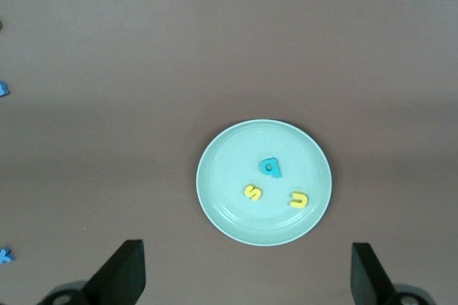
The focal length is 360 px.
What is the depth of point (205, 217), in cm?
55.9
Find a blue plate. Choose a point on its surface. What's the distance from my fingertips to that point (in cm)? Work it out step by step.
Where the fingertips would meet: pixel (250, 250), depth ≈ 16.4 cm
Blue plate: pixel (268, 157), depth ≈ 52.9 cm
Forward = object depth - fingertip depth = 52.9 - 16.4 = 36.5 cm
Right of the fingertips ≈ 0.3 cm
Down from the fingertips ≈ -0.7 cm
Straight-line distance = √(forward² + right² + down²) = √(36.5² + 0.3² + (-0.7)²) = 36.5 cm
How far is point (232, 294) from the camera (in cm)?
59.1
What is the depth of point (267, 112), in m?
0.52
